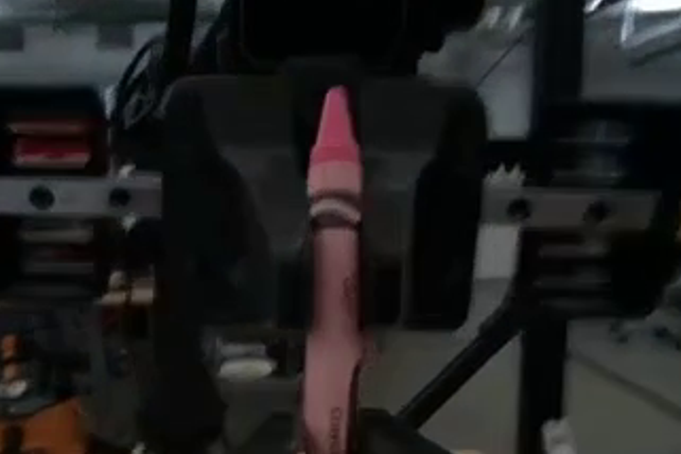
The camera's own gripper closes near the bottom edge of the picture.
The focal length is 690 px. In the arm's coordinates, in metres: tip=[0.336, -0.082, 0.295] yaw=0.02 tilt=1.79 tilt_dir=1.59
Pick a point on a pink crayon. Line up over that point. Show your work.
Pink crayon: at (336, 346)
Where the gripper would land: (339, 448)
Offset right in the image ≈ -0.002 m
Offset up in the image ≈ -0.003 m
Image right, in the arm's axes = (cos(yaw), sin(yaw)) = (cos(0.02), sin(0.02)) = (1.000, 0.020)
Image up, in the arm's axes = (-sin(yaw), cos(yaw)) = (-0.020, 1.000)
Move = offset right × image right + offset up × image up = -0.002 × (1.000, 0.020) + (-0.003) × (-0.020, 1.000) = (-0.002, -0.003) m
New position = tip + move = (0.336, -0.082) + (-0.002, -0.003) = (0.334, -0.085) m
Distance to move = √((-0.002)² + (-0.003)²) = 0.004 m
Lined up to begin with (within 0.02 m)? 0.004 < 0.02, so yes
